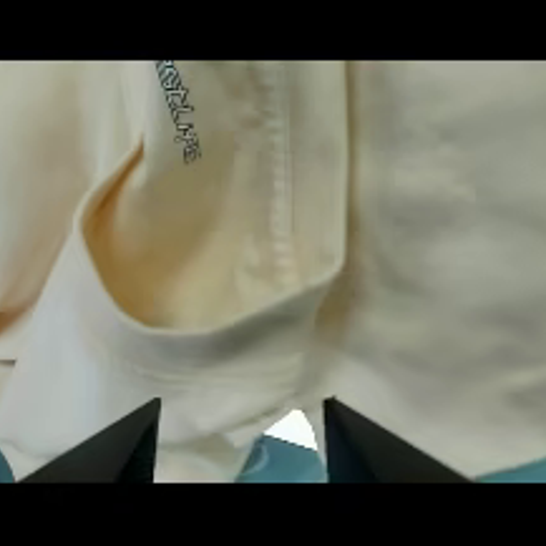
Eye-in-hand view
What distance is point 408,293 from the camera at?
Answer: 17 cm
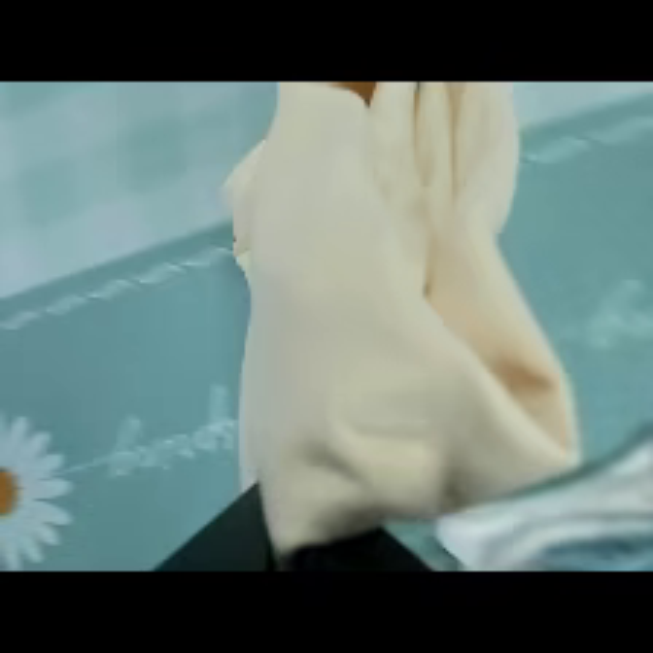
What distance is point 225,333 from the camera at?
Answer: 45 cm
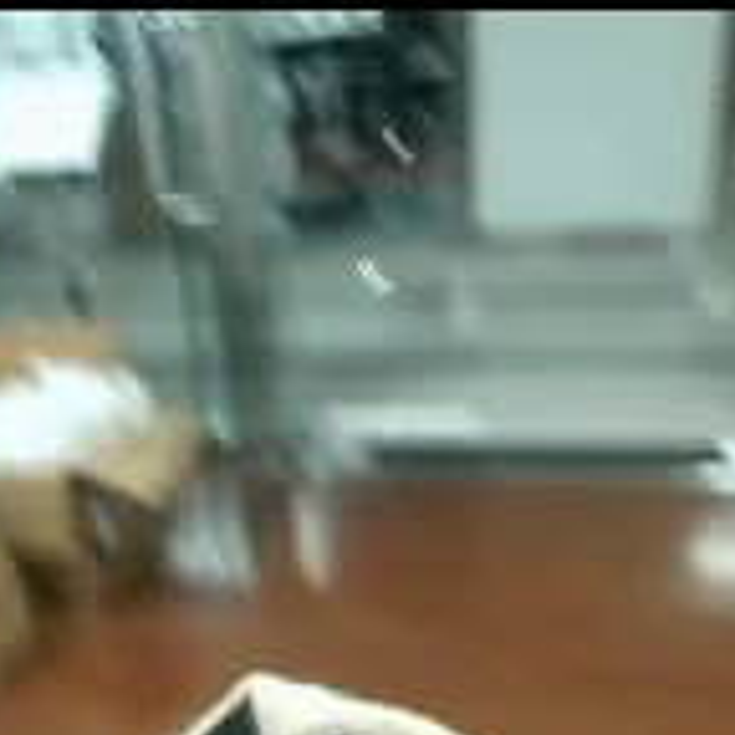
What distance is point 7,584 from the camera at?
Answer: 213 cm
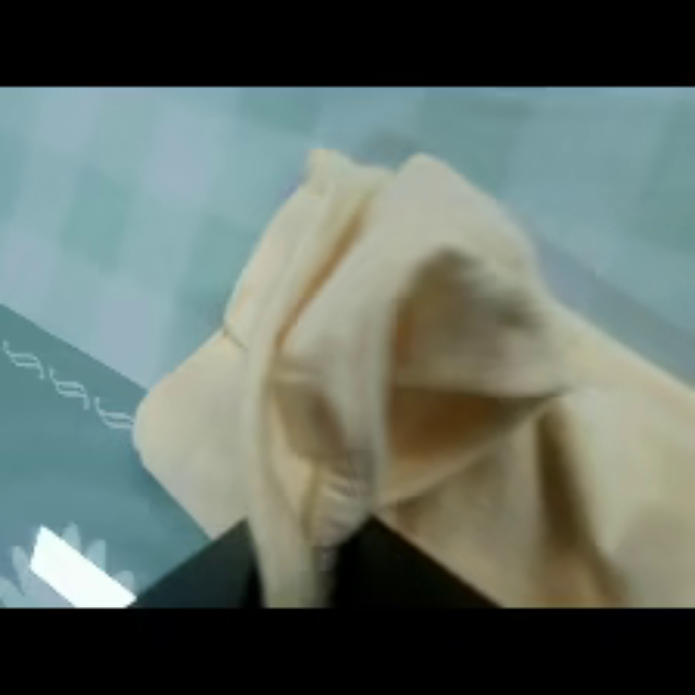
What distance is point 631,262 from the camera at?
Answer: 20 cm
